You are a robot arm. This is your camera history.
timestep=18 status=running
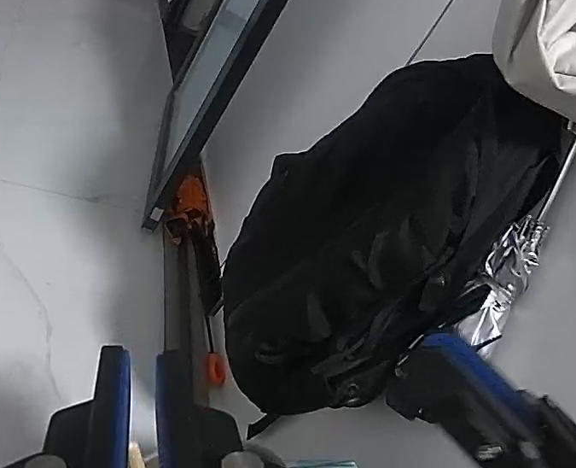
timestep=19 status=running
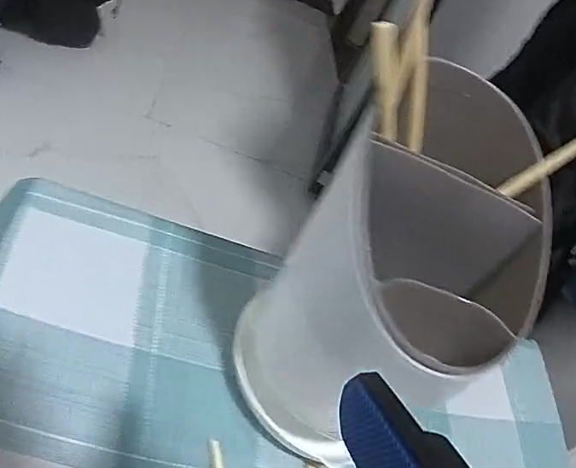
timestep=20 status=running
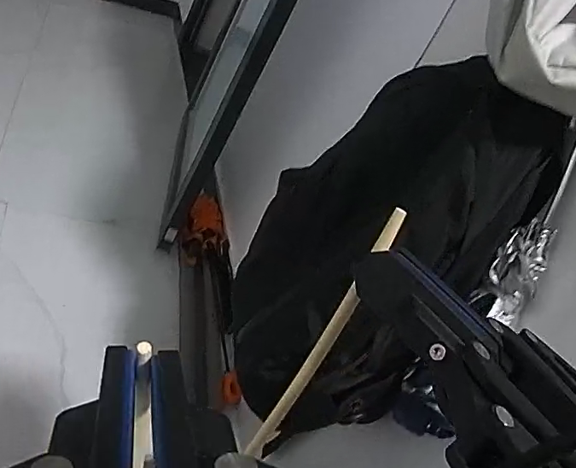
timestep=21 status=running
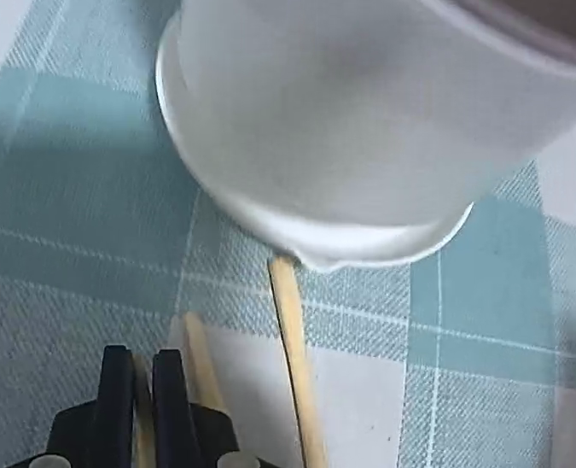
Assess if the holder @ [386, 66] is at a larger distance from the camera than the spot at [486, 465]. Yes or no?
No
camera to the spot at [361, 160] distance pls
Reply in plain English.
11.3 centimetres.
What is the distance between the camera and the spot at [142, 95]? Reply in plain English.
The spot at [142, 95] sits about 16.4 centimetres away.
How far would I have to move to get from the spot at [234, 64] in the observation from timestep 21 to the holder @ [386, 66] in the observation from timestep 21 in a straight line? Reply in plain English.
Looks like 3.8 centimetres.
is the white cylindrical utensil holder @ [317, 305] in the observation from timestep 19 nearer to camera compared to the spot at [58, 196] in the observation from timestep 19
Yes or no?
Yes
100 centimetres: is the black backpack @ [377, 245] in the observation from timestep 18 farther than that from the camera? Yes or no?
No
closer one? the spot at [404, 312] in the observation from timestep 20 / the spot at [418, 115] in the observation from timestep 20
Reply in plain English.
The spot at [404, 312] in the observation from timestep 20 is closest.
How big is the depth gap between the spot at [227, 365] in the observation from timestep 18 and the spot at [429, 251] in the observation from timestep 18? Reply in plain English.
Just about 52.9 centimetres.
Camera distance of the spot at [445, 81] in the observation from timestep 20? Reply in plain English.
Maybe 48.3 centimetres.
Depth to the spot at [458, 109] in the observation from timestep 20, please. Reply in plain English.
45.4 centimetres, roughly.
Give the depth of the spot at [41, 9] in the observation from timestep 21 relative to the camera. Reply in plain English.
Close to 16.3 centimetres.
